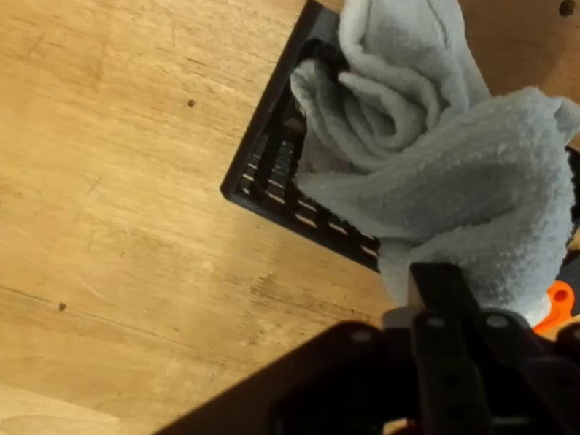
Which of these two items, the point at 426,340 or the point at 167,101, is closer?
the point at 426,340

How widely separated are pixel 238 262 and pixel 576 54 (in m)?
0.25

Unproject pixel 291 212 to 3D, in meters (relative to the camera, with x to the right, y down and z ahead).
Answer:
(0.001, -0.002, 0.213)

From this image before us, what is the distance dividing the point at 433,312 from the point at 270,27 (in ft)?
0.75

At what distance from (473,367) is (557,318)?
0.29 m

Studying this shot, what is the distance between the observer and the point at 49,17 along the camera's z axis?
0.32 m

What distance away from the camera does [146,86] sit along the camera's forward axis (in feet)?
1.07

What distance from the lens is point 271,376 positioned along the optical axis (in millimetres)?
105

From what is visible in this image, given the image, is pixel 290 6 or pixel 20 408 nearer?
pixel 290 6

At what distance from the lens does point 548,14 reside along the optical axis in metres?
0.30

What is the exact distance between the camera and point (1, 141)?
344 millimetres

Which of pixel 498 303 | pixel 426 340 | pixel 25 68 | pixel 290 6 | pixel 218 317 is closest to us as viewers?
pixel 426 340

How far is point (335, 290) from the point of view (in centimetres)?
36.7

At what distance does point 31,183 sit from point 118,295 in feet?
0.30

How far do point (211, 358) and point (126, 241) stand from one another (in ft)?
0.34

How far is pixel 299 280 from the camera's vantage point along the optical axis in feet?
1.20

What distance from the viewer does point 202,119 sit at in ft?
1.09

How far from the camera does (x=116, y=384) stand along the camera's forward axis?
403 mm

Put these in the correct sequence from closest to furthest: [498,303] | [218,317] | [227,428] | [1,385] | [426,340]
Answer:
[227,428]
[426,340]
[498,303]
[218,317]
[1,385]

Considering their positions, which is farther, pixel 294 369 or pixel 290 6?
pixel 290 6

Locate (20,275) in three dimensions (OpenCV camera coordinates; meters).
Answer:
(-0.179, 0.039, 0.376)

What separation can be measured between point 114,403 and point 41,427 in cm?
6.1

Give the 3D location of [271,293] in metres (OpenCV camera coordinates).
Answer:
(-0.012, 0.052, 0.371)
